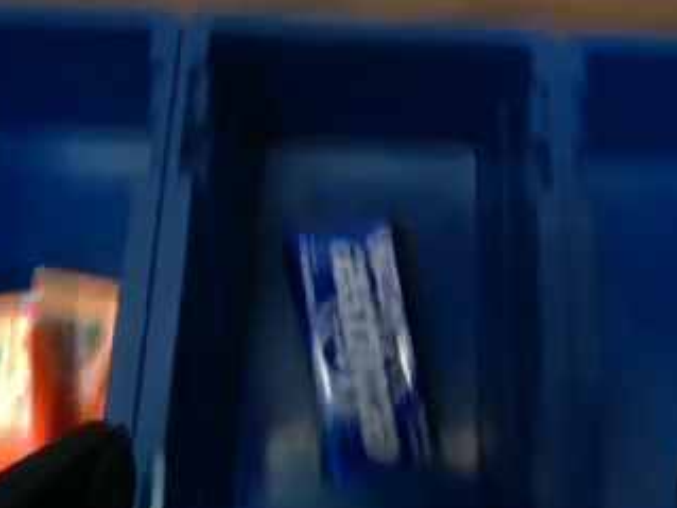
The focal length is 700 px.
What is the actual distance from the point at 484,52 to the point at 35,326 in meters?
0.146

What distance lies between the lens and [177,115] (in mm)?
179

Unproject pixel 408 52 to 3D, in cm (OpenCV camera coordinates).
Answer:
(2.0, -5.6, 18.8)

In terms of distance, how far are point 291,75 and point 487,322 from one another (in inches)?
3.98

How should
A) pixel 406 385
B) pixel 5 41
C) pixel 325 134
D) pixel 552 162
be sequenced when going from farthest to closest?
pixel 325 134 > pixel 406 385 > pixel 5 41 > pixel 552 162

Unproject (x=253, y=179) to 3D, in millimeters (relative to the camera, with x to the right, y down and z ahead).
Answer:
(-28, -26, 242)

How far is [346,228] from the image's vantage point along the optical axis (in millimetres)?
239

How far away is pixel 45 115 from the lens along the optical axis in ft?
0.795

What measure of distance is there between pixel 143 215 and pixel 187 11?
0.450 ft

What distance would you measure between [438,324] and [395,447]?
1.73 inches

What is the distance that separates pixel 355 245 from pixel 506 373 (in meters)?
0.066

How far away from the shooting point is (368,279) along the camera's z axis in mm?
230

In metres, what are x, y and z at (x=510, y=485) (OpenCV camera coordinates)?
(0.048, 0.064, 0.192)

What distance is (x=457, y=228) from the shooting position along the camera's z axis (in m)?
0.250

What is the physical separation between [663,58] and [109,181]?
0.618 ft

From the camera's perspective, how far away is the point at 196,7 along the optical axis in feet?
0.914

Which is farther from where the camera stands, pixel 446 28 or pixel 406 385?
pixel 406 385

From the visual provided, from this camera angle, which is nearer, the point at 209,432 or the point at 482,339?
the point at 209,432

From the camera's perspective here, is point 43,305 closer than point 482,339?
Yes

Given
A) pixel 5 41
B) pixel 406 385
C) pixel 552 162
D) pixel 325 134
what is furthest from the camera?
pixel 325 134

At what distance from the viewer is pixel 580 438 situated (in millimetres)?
157

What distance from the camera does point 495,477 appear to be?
20.9cm

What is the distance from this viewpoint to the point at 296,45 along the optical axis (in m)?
0.188
